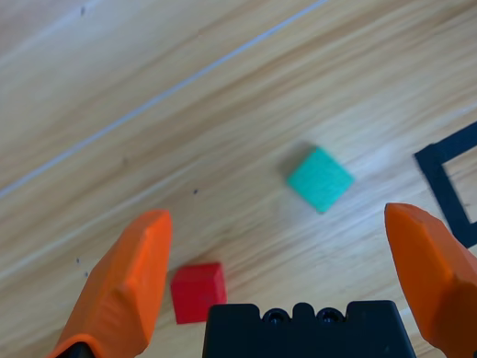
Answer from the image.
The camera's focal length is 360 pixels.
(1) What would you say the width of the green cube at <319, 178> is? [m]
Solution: Width-wise, the green cube at <319, 178> comes in at 0.040 m.
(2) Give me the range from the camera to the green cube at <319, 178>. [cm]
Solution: The depth of the green cube at <319, 178> is 28.9 cm.
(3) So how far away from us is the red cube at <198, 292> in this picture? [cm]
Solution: Along the camera's viewing axis, the red cube at <198, 292> is 31.0 cm out.
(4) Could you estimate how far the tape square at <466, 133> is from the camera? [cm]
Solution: From the viewpoint of this photo, the tape square at <466, 133> is 31.8 cm away.
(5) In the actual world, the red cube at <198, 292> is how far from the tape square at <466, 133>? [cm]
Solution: The red cube at <198, 292> and the tape square at <466, 133> sit about 27.3 cm from each other.
